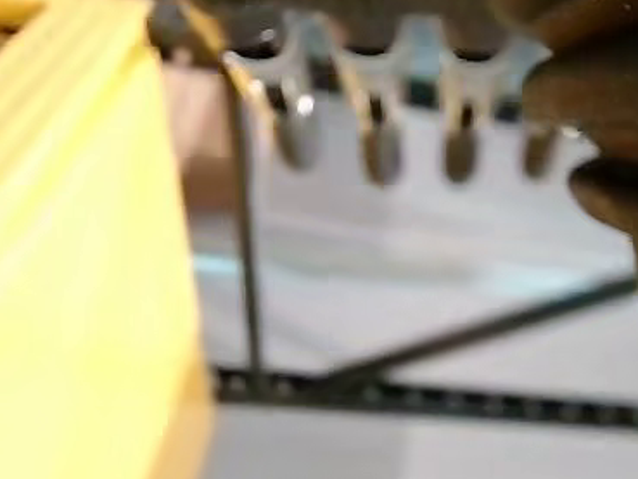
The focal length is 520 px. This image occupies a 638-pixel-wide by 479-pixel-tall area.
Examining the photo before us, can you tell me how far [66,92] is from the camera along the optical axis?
0.905 feet

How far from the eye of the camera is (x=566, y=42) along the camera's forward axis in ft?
0.201

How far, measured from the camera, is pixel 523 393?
0.616 metres

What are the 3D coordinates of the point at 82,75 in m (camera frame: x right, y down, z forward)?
(-0.115, -0.080, 0.289)

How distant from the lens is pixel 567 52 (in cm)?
6.1

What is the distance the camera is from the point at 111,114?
30.9 centimetres

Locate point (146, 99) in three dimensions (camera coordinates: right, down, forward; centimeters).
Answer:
(-10.2, -8.4, 34.9)

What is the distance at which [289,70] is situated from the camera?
14.9 centimetres

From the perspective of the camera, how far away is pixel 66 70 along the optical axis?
0.288m

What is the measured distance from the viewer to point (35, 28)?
31.0cm

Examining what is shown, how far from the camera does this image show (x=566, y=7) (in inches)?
2.31

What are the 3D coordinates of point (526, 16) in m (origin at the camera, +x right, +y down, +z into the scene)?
(0.026, -0.028, 0.064)
